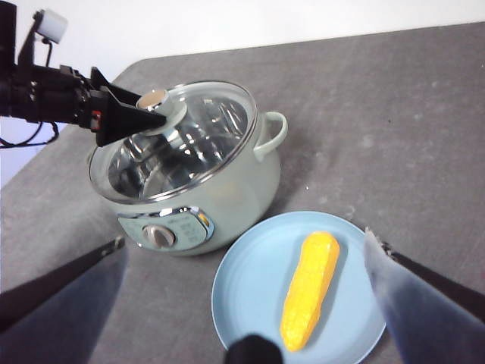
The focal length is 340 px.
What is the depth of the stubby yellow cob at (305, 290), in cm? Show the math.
True span: about 3.6 cm
Edge pixels: (290, 286), (323, 296)
Span in pixels = sqrt((323 - 290)^2 + (296 - 286)^2) = 34 px
Distance from the camera = focal length * true span / span in pixels = 340 * 3.6 / 34 = 36.0 cm
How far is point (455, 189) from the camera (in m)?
0.42
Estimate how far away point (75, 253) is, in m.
0.56
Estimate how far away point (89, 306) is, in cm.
10.2
